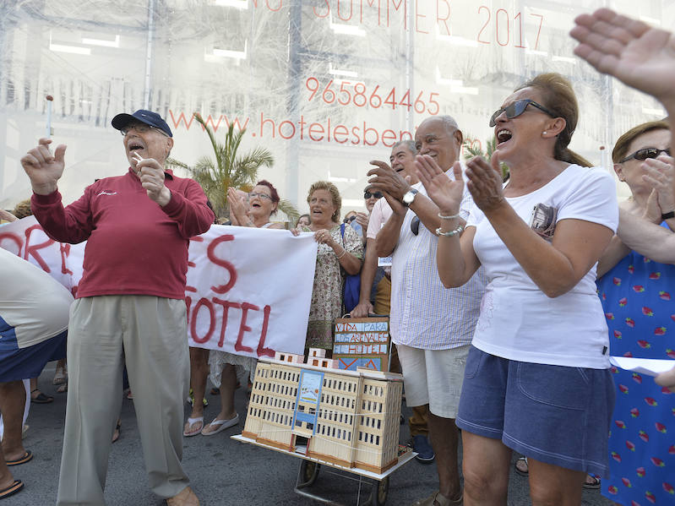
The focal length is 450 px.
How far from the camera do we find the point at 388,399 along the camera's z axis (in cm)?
224

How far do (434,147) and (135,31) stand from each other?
1609 cm

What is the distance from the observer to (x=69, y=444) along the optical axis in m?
2.18

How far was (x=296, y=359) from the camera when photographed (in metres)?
2.52

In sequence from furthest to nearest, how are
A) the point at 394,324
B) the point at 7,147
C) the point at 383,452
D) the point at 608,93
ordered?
the point at 608,93 > the point at 7,147 > the point at 394,324 > the point at 383,452

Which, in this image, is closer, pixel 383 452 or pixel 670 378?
pixel 670 378

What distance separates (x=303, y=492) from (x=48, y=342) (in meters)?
1.89

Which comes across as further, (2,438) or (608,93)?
(608,93)

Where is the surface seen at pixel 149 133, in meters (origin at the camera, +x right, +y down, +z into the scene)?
(-1.06, -0.67, 2.51)

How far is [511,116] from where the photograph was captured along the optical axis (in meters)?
1.63

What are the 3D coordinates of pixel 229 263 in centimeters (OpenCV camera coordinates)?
(-90, 8, 374)

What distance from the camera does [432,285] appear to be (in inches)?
93.2

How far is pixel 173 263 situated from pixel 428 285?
1.35m

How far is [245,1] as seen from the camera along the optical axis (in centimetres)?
1614

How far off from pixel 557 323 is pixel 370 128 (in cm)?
1515

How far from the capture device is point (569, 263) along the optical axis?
1.31 metres

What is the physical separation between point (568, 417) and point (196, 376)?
299 centimetres

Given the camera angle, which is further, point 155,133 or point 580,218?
point 155,133

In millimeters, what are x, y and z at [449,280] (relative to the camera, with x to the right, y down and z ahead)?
(432, 108, 1769)

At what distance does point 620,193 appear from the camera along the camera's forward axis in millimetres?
17930

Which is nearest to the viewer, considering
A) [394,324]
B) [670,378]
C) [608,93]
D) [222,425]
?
[670,378]

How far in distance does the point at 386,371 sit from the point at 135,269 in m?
1.53

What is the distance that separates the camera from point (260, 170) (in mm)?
15422
